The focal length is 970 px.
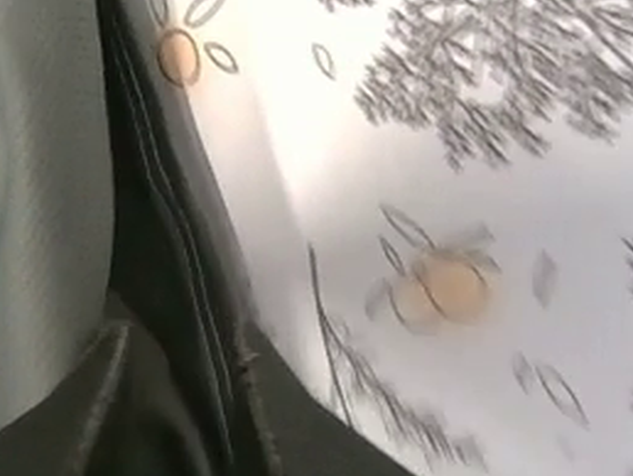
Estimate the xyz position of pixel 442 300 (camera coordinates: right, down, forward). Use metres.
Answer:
(0.019, 0.010, 0.156)

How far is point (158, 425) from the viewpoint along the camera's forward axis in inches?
6.90

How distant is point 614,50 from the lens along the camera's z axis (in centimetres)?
13.3

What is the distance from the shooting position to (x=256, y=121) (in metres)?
0.163

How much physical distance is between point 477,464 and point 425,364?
1.8cm

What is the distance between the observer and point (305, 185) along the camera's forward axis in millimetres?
162

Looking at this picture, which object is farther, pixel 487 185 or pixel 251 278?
pixel 251 278

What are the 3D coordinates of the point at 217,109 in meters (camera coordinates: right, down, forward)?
(-0.017, -0.022, 0.166)

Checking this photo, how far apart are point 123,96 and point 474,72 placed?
0.212 ft

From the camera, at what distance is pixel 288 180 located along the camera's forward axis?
163 millimetres

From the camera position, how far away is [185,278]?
0.175 metres

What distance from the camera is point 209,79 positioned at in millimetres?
164

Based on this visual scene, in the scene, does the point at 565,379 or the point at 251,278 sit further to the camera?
the point at 251,278

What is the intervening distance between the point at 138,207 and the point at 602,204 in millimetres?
80

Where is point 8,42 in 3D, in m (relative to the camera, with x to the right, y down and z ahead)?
(-0.048, -0.031, 0.146)

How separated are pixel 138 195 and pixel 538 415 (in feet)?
0.254

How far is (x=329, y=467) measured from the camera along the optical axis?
0.090 m

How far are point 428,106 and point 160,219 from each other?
5.4 cm

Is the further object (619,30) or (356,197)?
(356,197)

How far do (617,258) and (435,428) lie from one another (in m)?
0.042

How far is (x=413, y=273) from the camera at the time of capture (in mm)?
157
